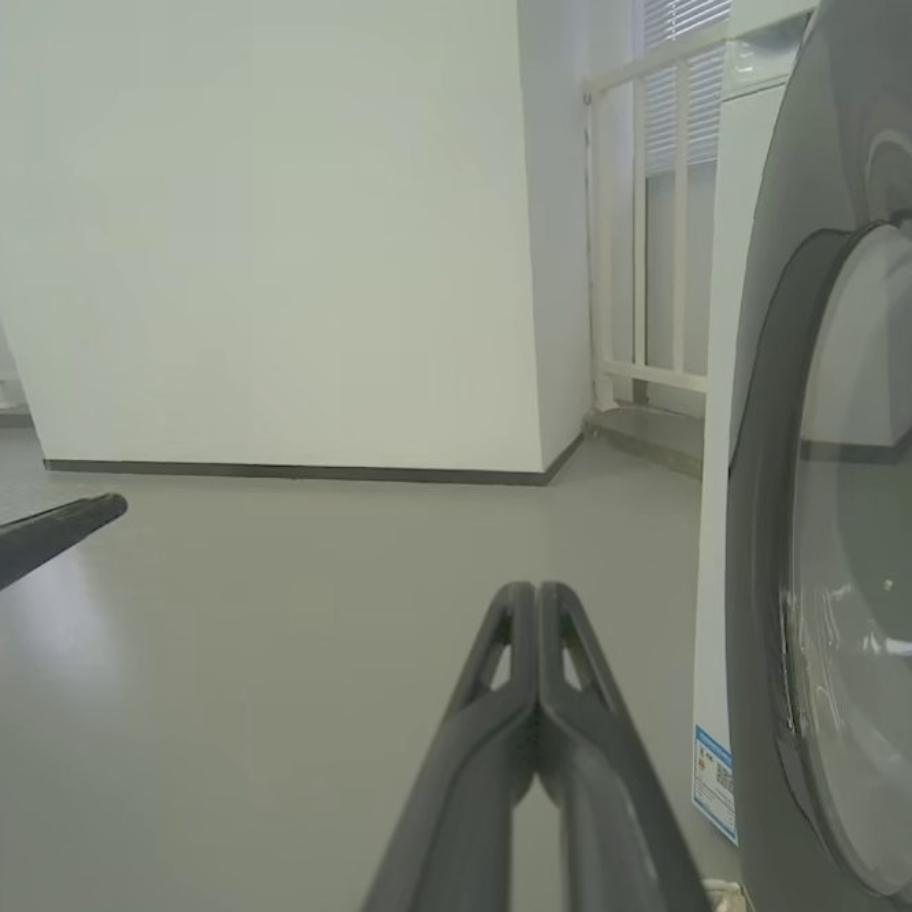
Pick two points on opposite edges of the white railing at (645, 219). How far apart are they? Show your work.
True size: about 86.7 cm
Edges: (637, 380), (655, 48)
Size in the image = sqrt((655 - 637)^2 + (380 - 48)^2) = 332 px
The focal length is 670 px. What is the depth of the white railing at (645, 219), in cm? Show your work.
Distance from the camera = focal length * true size / size in the image = 670 * 86.7 / 332 = 175.0 cm
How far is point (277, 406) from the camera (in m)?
2.004
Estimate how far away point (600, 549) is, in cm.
142.2
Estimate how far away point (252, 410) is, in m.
2.028
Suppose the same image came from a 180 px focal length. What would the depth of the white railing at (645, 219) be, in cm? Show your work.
Distance from the camera = focal length * true size / size in the image = 180 * 86.7 / 332 = 47.0 cm
